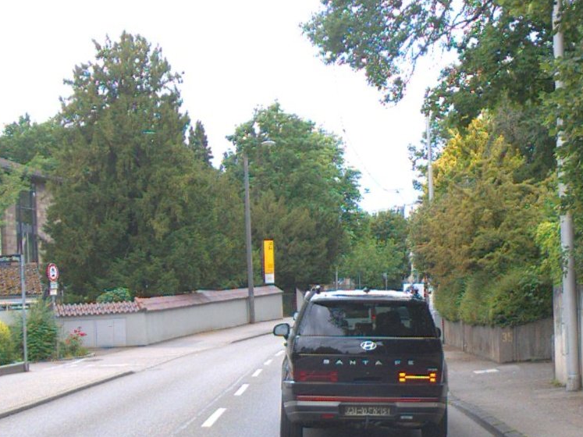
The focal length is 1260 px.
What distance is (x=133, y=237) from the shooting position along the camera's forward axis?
6170 centimetres

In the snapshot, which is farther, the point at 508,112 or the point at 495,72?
the point at 508,112

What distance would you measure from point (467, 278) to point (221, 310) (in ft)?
114

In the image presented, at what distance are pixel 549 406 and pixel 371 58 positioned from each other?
7286 millimetres

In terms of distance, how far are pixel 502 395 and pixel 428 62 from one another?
5.90 metres

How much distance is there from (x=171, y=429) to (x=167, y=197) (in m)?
42.8

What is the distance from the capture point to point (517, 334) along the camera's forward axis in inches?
1118

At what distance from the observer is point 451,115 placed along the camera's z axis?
74.7ft

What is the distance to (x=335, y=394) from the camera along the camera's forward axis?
13.0 m

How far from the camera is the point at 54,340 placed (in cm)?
4298

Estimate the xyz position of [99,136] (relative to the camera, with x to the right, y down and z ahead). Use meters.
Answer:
(-9.06, -3.67, 60.84)

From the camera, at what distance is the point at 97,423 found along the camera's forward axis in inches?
758

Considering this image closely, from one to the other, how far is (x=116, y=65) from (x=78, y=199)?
6423mm

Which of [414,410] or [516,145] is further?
[516,145]

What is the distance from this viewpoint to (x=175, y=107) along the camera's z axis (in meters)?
62.2

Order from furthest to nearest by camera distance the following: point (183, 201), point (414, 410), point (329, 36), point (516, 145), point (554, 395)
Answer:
point (516, 145)
point (183, 201)
point (329, 36)
point (554, 395)
point (414, 410)

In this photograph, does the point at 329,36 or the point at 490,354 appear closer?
the point at 329,36

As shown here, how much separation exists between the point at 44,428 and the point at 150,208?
39805 mm

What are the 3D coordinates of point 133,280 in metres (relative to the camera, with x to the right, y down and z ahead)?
(-7.30, 2.74, 58.96)

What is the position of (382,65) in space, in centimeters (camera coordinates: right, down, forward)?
(188, -298, 2598)

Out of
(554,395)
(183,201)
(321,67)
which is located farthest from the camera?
(183,201)

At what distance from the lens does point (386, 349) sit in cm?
1311

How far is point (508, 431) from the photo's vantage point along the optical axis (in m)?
15.5
